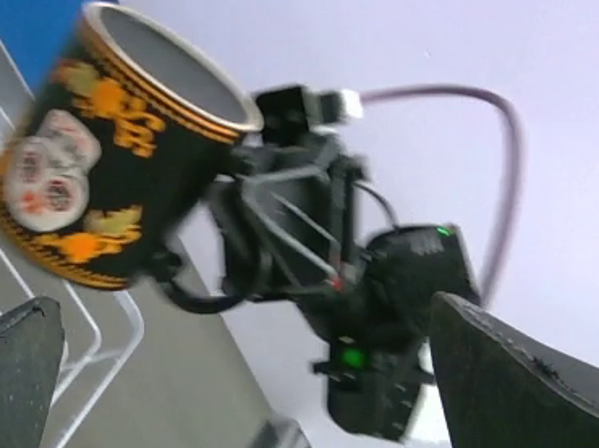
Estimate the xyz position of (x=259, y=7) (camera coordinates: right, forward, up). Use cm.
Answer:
(-5.3, 83.0, 28.5)

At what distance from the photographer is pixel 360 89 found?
816 millimetres

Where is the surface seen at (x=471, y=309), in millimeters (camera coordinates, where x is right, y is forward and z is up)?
(35, 133, -18)

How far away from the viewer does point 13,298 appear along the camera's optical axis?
0.52 metres

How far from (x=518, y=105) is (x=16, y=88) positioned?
0.56 metres

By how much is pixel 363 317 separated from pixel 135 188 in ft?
0.67

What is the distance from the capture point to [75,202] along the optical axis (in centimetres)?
29.0

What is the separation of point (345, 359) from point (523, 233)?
0.43m

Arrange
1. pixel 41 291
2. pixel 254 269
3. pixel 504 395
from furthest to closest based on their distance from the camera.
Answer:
pixel 41 291 → pixel 254 269 → pixel 504 395

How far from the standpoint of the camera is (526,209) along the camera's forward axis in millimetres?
791

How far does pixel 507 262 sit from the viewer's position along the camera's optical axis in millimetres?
806

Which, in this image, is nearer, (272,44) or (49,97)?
(49,97)

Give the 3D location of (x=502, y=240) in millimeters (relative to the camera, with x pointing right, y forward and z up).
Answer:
(247, 802, -20)

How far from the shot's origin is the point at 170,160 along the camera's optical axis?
0.29m

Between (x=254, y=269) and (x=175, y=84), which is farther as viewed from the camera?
(x=254, y=269)

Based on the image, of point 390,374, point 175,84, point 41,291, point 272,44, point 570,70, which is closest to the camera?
point 175,84

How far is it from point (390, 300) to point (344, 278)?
8.5cm

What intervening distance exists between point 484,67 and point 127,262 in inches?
23.33

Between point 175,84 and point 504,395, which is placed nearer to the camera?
point 504,395

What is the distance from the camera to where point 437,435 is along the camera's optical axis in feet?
1.52

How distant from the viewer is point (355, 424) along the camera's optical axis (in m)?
0.45

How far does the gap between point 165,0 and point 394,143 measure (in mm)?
369

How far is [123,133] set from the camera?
278 millimetres
